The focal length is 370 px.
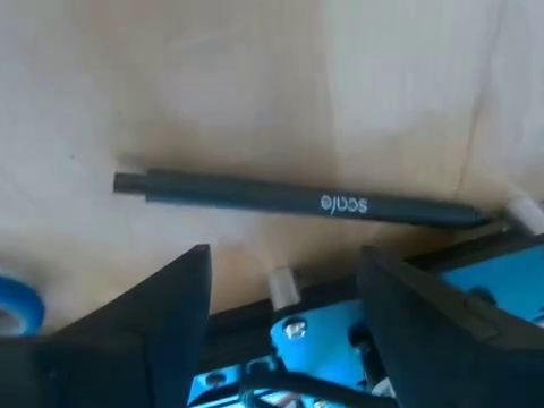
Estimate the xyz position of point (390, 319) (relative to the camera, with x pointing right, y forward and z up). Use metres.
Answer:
(0.028, 0.089, -0.027)

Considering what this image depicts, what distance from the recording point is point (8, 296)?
120 millimetres

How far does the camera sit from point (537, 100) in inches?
4.56

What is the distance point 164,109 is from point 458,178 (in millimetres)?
102

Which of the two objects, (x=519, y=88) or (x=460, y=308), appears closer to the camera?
(x=460, y=308)

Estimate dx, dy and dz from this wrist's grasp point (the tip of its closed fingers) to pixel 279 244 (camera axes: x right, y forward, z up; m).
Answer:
(-0.002, 0.026, 0.004)

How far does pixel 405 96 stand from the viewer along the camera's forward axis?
10.5 cm

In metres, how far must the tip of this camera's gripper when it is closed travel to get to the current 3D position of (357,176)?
0.038

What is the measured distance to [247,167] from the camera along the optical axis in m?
0.110

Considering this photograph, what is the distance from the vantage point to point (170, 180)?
10.5 centimetres

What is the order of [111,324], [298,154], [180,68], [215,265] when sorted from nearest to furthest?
[111,324]
[180,68]
[298,154]
[215,265]

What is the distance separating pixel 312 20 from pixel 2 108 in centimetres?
7.6

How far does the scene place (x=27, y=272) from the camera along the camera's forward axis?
12.0cm

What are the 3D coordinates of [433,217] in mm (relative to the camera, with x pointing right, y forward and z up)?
(59, 137, -5)

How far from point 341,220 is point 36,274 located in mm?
108

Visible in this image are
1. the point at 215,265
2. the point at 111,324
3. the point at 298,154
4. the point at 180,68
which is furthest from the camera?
the point at 215,265

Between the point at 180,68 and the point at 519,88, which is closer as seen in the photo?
the point at 180,68

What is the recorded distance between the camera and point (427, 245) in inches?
6.11

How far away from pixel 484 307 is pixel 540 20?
0.077 metres

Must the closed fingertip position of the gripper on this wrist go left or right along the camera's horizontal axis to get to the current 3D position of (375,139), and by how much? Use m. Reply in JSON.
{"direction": "right", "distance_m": 0.027}

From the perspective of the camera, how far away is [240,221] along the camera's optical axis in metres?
0.124

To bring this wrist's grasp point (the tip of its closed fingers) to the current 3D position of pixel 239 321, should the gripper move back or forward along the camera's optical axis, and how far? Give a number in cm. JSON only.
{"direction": "forward", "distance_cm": 4.8}

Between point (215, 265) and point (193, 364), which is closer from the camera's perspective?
point (193, 364)

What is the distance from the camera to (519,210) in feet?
0.480

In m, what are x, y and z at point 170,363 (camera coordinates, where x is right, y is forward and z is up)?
(-0.019, 0.069, -0.030)

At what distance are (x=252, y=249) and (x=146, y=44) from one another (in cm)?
7.8

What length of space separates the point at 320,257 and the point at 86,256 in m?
0.085
